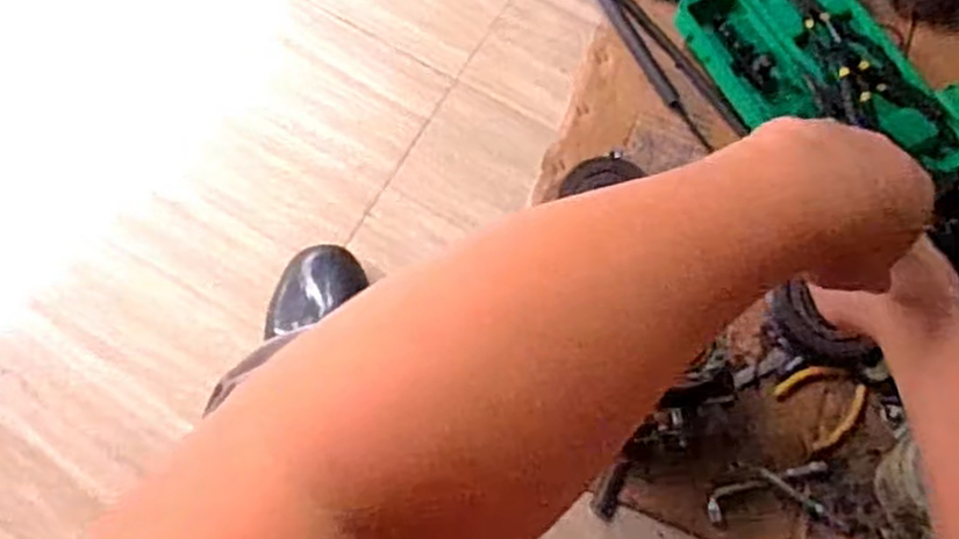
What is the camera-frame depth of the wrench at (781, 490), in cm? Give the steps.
Opposite edges: (706, 509), (825, 508)
Real size across the view ≈ 10.7 cm
Size in pixels = √((825 − 706)² + (509 − 508)²) = 119 px
Focal length ≈ 850 px
Depth = focal length × real size ÷ size in pixels = 850 × 10.7 ÷ 119 = 76.4 cm
